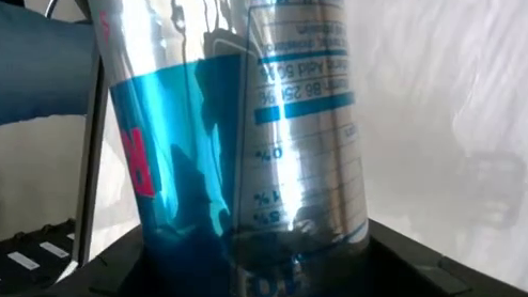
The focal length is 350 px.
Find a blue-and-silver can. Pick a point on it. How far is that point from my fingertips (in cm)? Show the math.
Where the fingertips would meet: pixel (259, 236), depth ≈ 10.9 cm
Blue-and-silver can: pixel (226, 55), depth ≈ 6.3 cm
Ahead = object depth − fingertip depth = 6.3 − 10.9 = -4.6 cm
Right of the fingertips ≈ -1.1 cm
Down from the fingertips ≈ -4.1 cm
Distance = √(ahead² + right² + down²) = √((-4.6)² + (-1.1)² + (-4.1)²) = 6.3 cm
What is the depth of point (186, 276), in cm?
7.1
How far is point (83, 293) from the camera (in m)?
0.06
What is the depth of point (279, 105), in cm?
6.6
